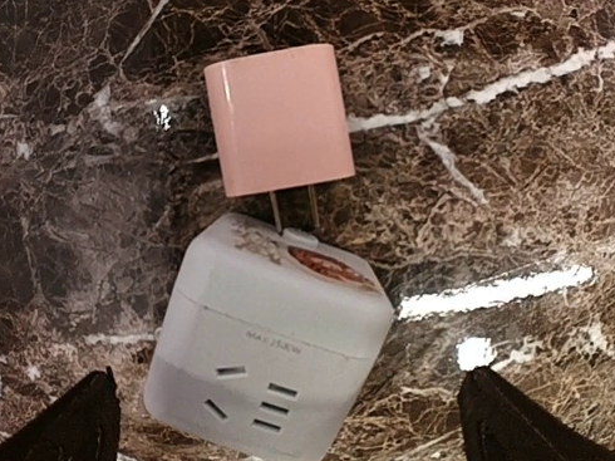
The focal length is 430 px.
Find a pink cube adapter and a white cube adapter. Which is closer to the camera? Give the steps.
Pink cube adapter: at (278, 113), depth ≈ 12.8 cm
White cube adapter: at (278, 320), depth ≈ 10.0 cm
Comparison: 10.0 < 12.8
Closer: white cube adapter
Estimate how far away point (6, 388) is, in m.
0.167
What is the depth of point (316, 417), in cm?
10.2
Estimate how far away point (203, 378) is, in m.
0.102
